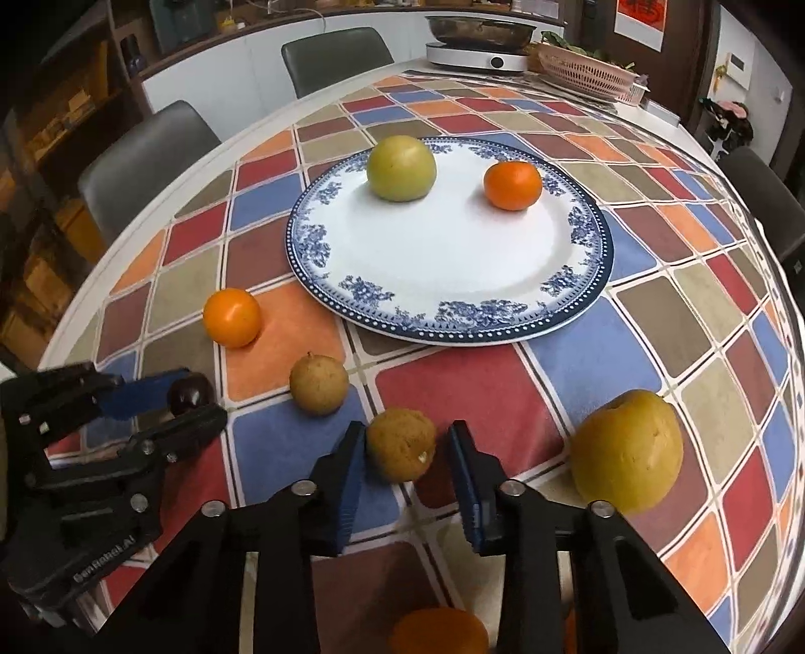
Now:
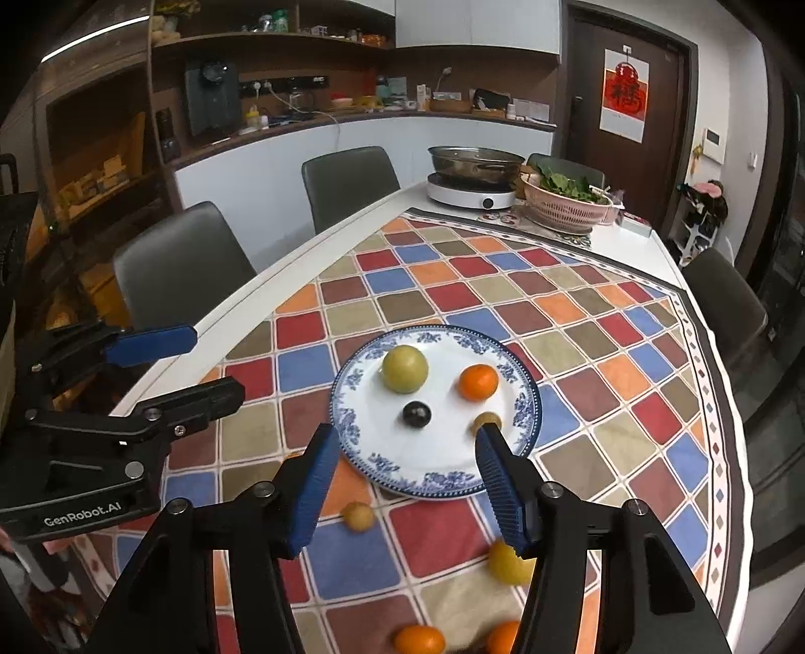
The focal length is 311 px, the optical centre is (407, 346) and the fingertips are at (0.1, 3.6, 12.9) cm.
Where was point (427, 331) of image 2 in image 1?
[433, 142]
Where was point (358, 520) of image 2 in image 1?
[321, 394]
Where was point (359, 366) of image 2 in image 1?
[336, 179]
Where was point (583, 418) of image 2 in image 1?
[658, 256]
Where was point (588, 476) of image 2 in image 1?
[678, 328]
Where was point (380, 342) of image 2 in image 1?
[366, 154]
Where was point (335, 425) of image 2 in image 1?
[293, 245]
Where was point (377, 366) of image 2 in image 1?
[362, 177]
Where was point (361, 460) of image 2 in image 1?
[328, 287]
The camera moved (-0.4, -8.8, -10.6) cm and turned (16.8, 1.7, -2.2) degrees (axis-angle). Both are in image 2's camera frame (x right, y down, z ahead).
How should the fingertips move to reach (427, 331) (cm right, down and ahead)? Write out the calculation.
In image 1: (433, 142)
Lens distortion: too large to triangulate
Estimated depth ~ 38.7 cm
Right of the camera = (x - centre x) * depth / focal length = (427 - 407) * 38.7 / 311 = 2.5 cm
Down from the camera = (y - centre y) * depth / focal length = (331 - 346) * 38.7 / 311 = -1.9 cm
From the fingertips = (right, down, depth) - fingertips = (2.5, -1.9, 38.7) - (0.1, 3.6, 12.9) = (2.4, -5.5, 25.8) cm
Between the fingers? no
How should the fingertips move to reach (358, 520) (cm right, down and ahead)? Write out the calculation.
In image 1: (321, 394)
Lens distortion: large, but it has little effect on this depth
Corrected for the turn = (321, 394) rotated by (-16.8, -1.7, 2.2) degrees = (298, 492)
Shift in x = 298 - 358 = -60 px
Pixels from centre = 298 - 407 = -109 px
Depth = (focal length * move right - pixels from centre * move ahead) / shift = (311 * (-0.4) - (-109) * (-10.6)) / (-60) = (-124.4 - 1155.4) / (-60) = -1279.8 / (-60) = 21.3 cm
Right of the camera ~ -3.8 cm
Down from the camera ~ 13.5 cm
From the fingertips = (right, down, depth) - fingertips = (-3.8, 13.5, 21.3) - (0.1, 3.6, 12.9) = (-3.9, 9.9, 8.4) cm
Between the fingers? no
